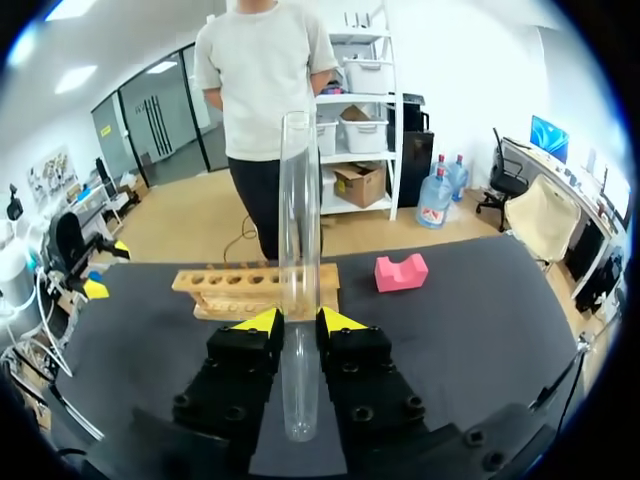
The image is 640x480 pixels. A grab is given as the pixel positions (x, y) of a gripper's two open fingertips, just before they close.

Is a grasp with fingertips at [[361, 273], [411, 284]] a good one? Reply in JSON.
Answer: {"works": false, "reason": "finger_hits_object"}

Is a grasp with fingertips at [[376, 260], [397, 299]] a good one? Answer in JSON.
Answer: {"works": true}

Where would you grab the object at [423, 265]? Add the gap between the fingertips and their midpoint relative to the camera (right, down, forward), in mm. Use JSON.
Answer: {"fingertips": [[375, 260], [381, 299]], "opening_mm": 83, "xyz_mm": [118, 76, 329]}

